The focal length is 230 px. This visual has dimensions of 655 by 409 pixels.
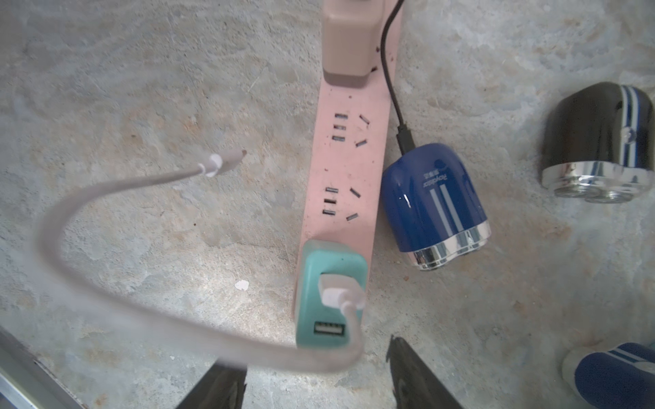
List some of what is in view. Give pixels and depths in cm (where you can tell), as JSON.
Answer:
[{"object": "white cable", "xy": [103, 189]}, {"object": "blue shaver", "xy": [432, 205], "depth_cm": 13.6}, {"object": "beige charger", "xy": [351, 38], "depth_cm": 11.6}, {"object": "black cable", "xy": [391, 88]}, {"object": "teal charger", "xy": [310, 300]}]

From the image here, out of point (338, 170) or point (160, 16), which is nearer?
point (338, 170)

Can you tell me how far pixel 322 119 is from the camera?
5.33 inches

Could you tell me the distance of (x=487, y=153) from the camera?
0.17 meters

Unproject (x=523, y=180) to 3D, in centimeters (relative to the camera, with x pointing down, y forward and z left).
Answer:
(-2.6, 17.4, -15.7)

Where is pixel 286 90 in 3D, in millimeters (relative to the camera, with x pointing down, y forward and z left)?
(-85, 166, 22)

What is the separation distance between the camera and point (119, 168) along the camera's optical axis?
0.524 ft

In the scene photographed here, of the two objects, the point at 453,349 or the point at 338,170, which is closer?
the point at 338,170

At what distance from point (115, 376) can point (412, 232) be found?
0.22 meters

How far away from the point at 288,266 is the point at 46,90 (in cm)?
20.3

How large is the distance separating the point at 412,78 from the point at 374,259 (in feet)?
0.42

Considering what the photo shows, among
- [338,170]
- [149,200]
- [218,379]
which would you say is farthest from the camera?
[149,200]

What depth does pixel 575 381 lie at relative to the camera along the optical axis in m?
0.16

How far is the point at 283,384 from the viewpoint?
16.2cm

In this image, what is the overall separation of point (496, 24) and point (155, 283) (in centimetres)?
30.8

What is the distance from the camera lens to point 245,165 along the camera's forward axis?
0.537ft

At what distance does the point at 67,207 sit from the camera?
157mm

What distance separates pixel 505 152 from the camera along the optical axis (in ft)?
0.57
